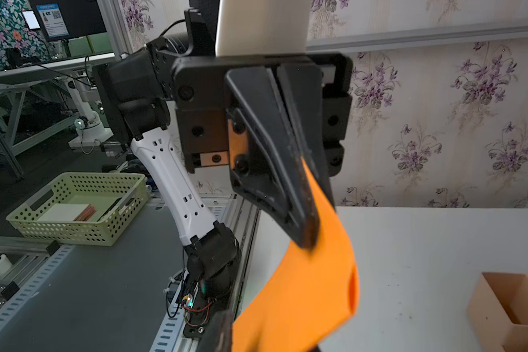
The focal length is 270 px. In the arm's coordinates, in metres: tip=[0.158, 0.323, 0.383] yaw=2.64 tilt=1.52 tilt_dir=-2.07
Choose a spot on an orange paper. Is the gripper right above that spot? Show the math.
Orange paper: pixel (299, 312)
Where the gripper would land: (255, 329)
Offset right in the image: about 0.014 m
Offset up in the image: about -0.009 m (as if seen from straight overhead; perspective puts the point's pixel above the landing spot)
Image right, in the arm's axes = (cos(yaw), sin(yaw)) = (cos(2.64), sin(2.64)) = (-0.877, 0.481)
Image up, in the arm's axes = (-sin(yaw), cos(yaw)) = (-0.481, -0.877)
Move = offset right * image right + offset up * image up = 0.014 * (-0.877, 0.481) + (-0.009) * (-0.481, -0.877) = (-0.008, 0.015) m
Target = tip + move = (0.158, 0.323) + (-0.008, 0.015) = (0.150, 0.338) m
Distance to move = sqrt((-0.008)^2 + 0.015^2) = 0.017 m
Lined up (within 0.02 m)? 0.017 < 0.02, so yes
